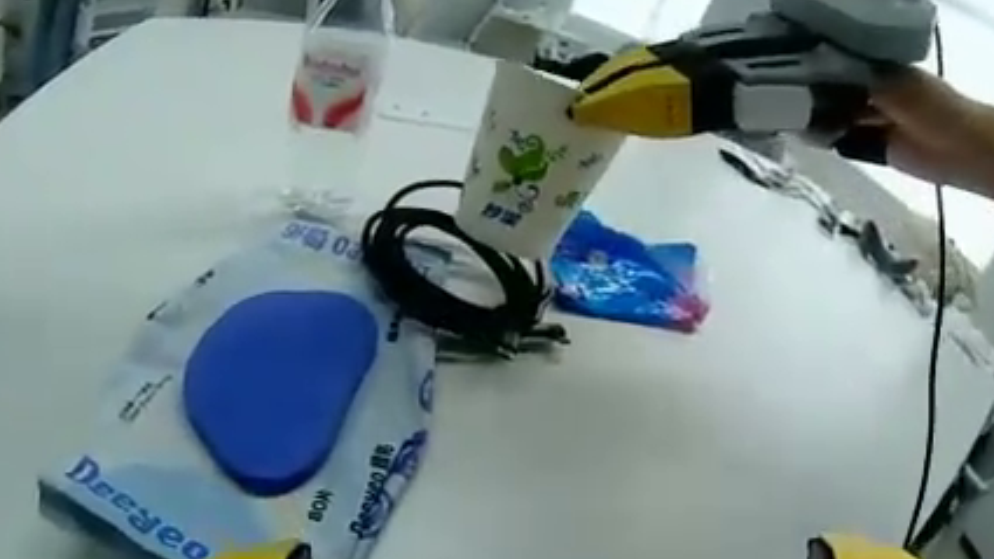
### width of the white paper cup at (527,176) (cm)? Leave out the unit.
5.9

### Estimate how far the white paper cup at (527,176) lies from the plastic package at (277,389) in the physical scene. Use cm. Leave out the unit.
14.0

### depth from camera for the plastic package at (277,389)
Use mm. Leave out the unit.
175

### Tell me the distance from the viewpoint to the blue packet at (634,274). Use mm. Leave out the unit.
355

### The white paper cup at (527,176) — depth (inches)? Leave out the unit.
8.4

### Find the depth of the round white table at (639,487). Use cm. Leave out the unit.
22.7

